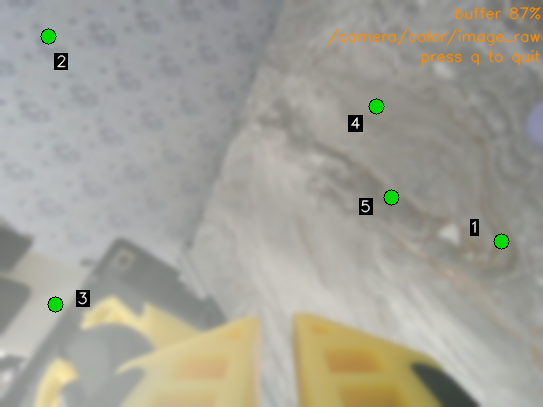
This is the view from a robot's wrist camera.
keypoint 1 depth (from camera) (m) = 0.275
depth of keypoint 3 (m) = 0.171
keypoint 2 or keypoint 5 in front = keypoint 5
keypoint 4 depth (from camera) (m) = 0.421
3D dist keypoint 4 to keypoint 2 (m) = 0.559
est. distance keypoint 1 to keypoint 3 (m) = 0.324
